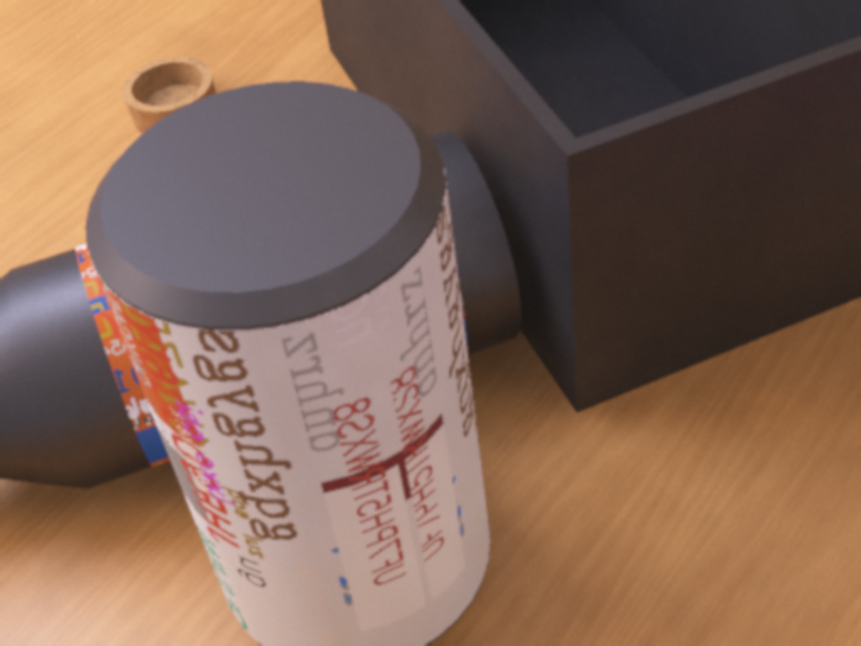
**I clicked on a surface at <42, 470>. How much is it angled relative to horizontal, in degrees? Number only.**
82

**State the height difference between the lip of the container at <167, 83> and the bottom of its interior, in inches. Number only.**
0.4

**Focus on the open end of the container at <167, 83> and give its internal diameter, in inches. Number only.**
1.0

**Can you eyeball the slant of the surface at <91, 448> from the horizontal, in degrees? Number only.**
86

